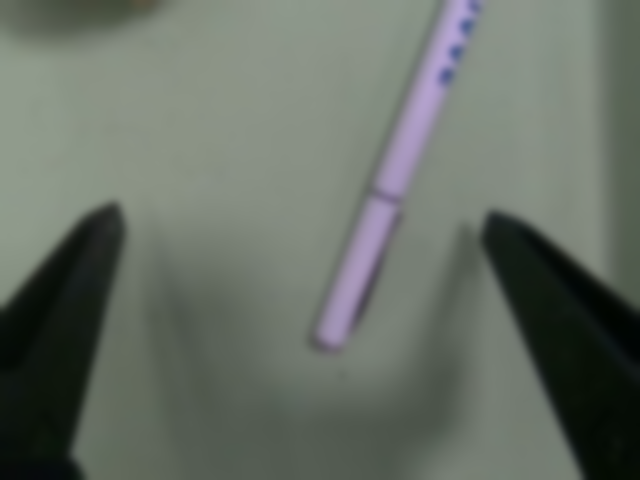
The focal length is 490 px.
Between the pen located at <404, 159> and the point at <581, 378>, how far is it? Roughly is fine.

6 cm

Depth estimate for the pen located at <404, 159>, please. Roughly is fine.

13 cm

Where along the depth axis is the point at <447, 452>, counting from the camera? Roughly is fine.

16 cm

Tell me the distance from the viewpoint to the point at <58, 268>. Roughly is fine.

9 cm

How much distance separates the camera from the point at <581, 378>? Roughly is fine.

9 cm

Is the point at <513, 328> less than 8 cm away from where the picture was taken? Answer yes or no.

no

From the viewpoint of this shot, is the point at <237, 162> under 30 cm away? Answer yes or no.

yes

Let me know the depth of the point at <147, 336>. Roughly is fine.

14 cm

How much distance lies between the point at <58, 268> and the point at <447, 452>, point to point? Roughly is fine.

13 cm

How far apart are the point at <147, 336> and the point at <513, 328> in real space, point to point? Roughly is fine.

11 cm

